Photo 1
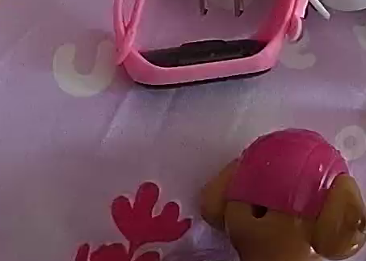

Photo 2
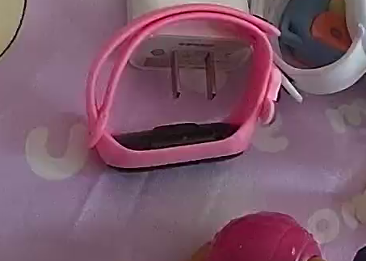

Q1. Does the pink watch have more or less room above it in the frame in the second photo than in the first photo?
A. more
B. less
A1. A

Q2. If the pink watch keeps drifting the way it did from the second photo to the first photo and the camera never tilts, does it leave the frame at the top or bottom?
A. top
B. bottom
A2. A

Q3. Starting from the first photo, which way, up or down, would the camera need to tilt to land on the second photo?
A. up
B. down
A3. A

